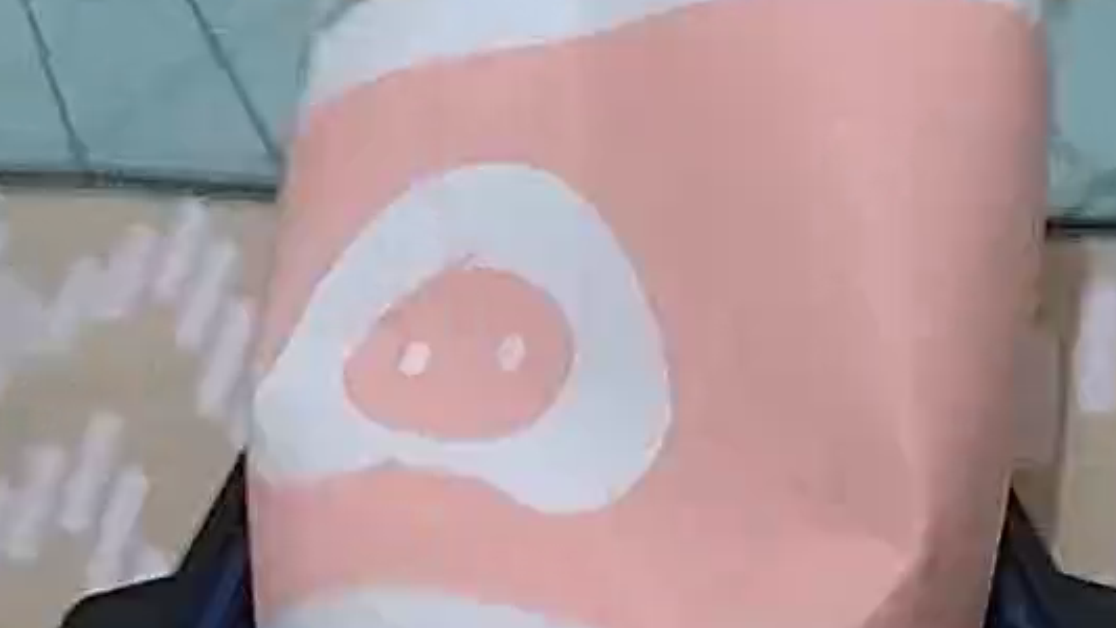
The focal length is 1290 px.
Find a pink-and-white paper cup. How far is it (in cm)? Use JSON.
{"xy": [664, 176], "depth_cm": 10.0}
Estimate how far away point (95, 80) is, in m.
0.202
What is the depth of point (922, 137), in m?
0.097
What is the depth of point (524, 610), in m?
0.085
